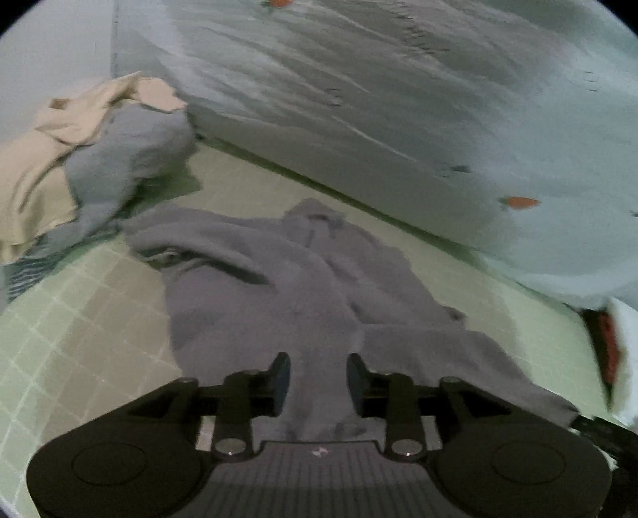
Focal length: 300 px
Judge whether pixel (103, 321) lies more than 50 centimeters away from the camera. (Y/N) N.
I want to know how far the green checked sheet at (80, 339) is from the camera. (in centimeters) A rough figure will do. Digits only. 23
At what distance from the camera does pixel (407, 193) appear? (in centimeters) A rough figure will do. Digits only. 47
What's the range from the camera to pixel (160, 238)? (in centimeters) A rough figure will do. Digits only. 30
